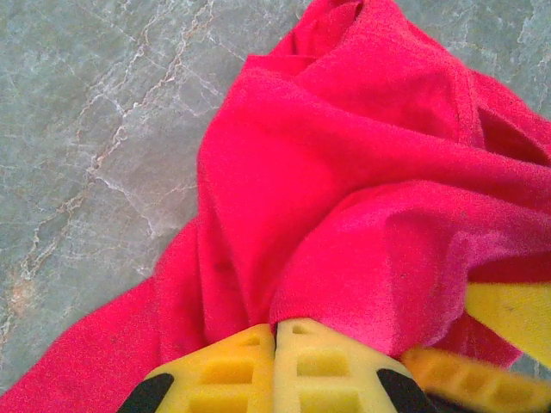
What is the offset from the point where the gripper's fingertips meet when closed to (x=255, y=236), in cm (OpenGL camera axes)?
(-0.7, 2.4, -3.3)

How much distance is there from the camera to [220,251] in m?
0.135

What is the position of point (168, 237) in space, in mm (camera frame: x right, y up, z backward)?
(-50, -15, -164)

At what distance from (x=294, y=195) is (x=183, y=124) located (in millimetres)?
75

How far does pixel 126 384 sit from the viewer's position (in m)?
0.137

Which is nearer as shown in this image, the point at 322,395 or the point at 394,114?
the point at 322,395

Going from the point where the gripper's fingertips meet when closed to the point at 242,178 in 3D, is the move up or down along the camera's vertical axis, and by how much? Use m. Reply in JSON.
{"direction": "up", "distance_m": 0.046}

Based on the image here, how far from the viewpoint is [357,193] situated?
137mm

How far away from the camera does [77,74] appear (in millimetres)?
163

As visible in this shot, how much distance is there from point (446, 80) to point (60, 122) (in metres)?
0.173

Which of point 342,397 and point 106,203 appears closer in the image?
point 342,397

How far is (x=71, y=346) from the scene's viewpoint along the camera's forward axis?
14.1 centimetres

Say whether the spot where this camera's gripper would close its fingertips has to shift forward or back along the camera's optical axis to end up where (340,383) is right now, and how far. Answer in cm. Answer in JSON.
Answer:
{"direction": "back", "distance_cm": 3.4}

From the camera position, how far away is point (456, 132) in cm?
13.5

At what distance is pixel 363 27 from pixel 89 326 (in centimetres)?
17.8

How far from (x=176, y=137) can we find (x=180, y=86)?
0.088ft

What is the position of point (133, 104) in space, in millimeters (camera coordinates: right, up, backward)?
(-68, 51, -167)

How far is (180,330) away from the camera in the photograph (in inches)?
5.42

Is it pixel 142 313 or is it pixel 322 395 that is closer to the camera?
pixel 322 395

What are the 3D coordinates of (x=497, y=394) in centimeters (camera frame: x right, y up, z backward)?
(6.9, -5.7, -10.3)

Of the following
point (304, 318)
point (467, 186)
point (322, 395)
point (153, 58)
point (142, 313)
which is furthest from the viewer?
point (153, 58)

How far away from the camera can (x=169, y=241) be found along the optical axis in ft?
0.538

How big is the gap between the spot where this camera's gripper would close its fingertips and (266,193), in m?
0.055

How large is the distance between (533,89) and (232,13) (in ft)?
0.653

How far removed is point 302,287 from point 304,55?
0.428 ft

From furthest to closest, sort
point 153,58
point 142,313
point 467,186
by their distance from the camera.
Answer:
point 153,58
point 142,313
point 467,186

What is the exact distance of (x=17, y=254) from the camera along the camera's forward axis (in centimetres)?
15.0
